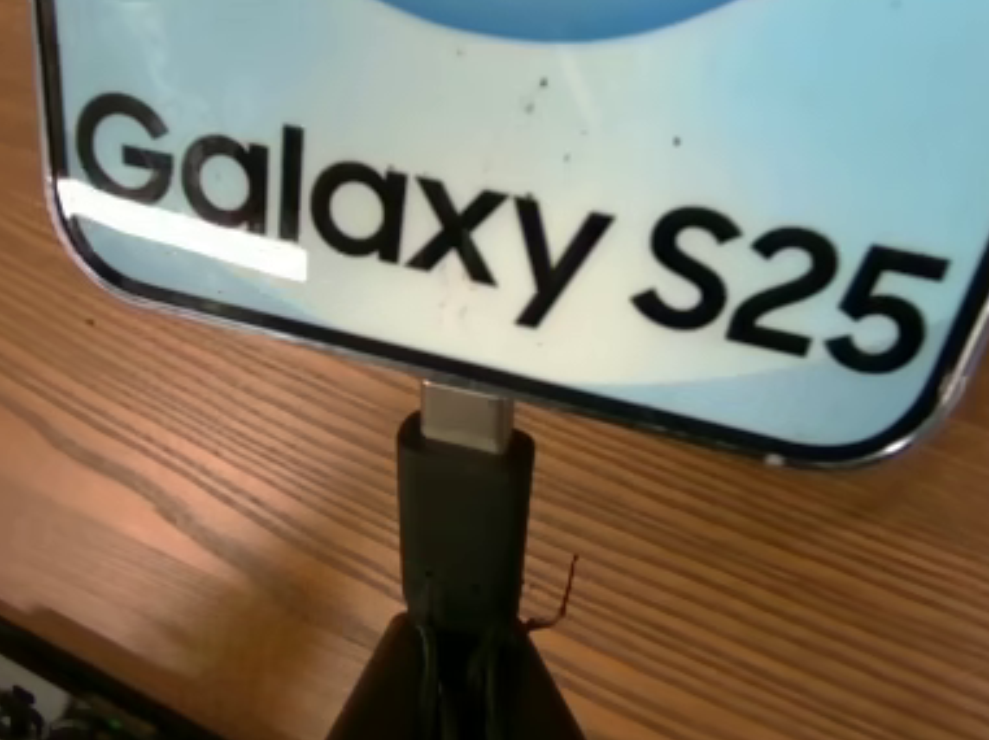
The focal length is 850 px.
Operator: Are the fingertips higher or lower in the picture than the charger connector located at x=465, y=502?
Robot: The fingertips are lower in the picture.
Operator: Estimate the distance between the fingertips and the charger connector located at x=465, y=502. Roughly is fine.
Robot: Around 2 cm, I'd say.
